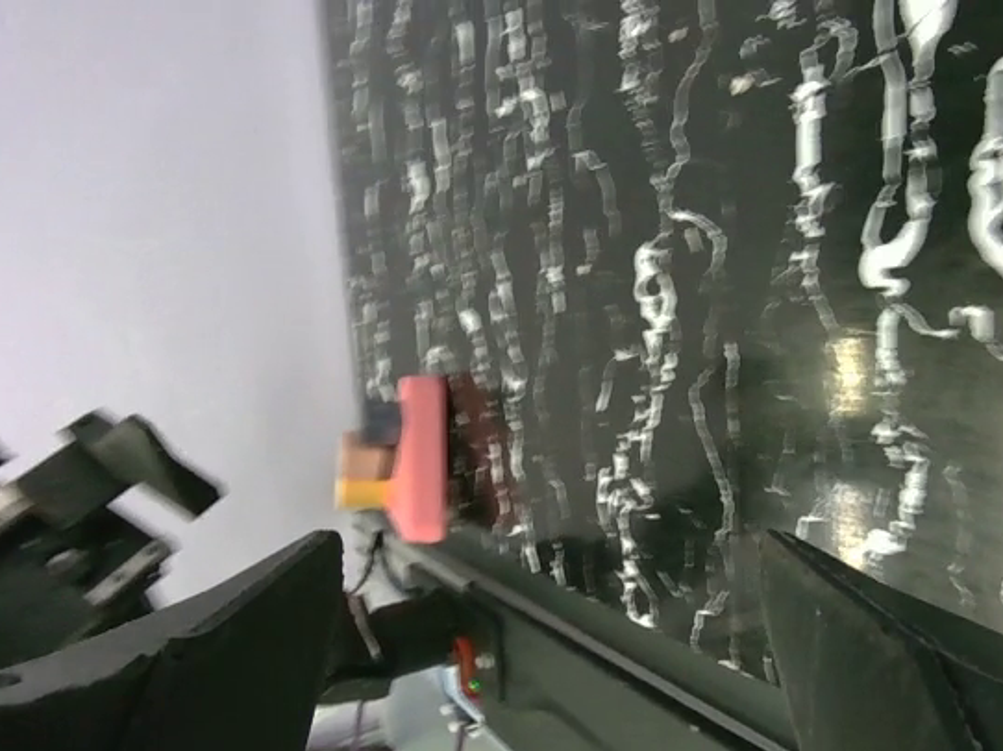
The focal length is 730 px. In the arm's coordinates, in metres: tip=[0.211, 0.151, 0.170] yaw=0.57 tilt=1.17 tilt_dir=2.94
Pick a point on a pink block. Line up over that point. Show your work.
Pink block: pixel (421, 463)
Where the gripper would land: (983, 466)
Error right in the image ≈ -0.424 m
Error up in the image ≈ -0.062 m
Image right, in the arm's axes = (cos(yaw), sin(yaw)) = (cos(0.57), sin(0.57)) = (0.842, 0.540)
Image up, in the arm's axes = (-sin(yaw), cos(yaw)) = (-0.540, 0.842)
Move = error right × image right + error up × image up = -0.424 × (0.842, 0.540) + (-0.062) × (-0.540, 0.842) = (-0.324, -0.281) m
New position = tip + move = (0.211, 0.151) + (-0.324, -0.281) = (-0.113, -0.130) m
Distance to move = √((-0.324)² + (-0.281)²) = 0.429 m
Already lined up (within 0.02 m)? 0.429 ≥ 0.02, so no
